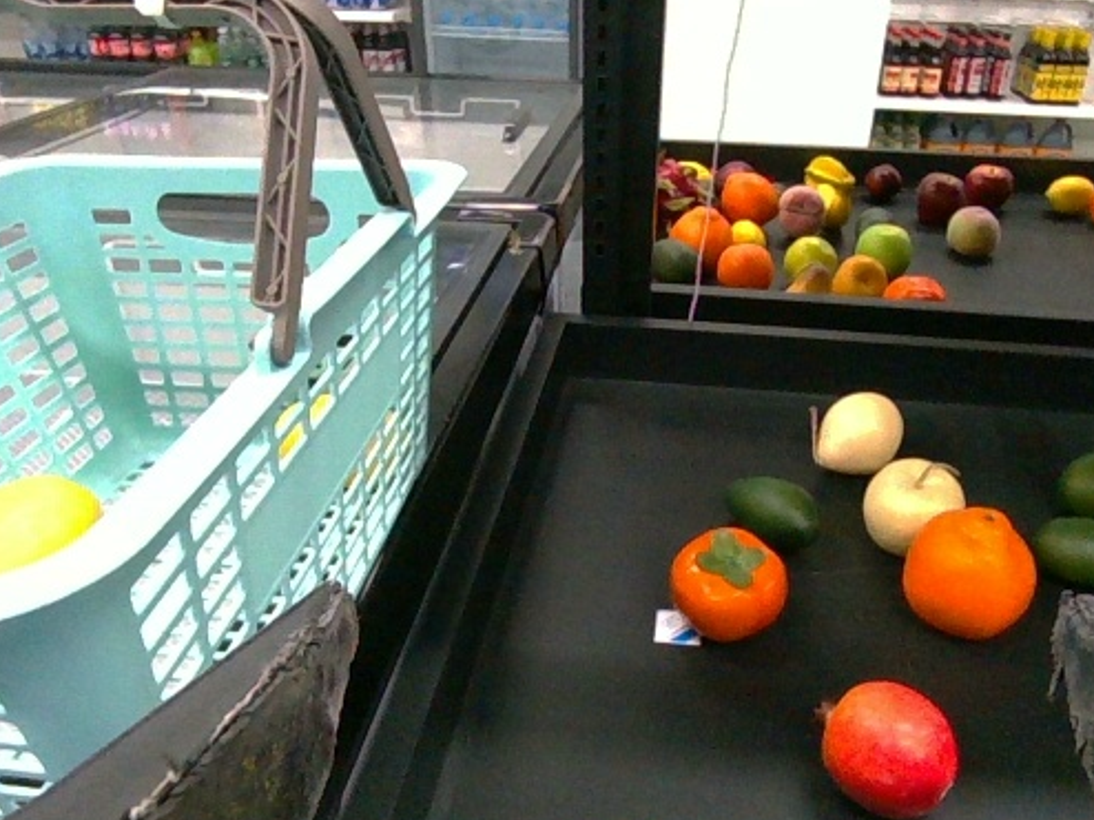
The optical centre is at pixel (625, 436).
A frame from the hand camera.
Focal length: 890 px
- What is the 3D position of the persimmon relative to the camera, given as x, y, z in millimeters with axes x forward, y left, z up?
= (638, -73, -109)
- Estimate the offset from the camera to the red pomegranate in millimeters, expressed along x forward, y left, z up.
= (513, -154, -185)
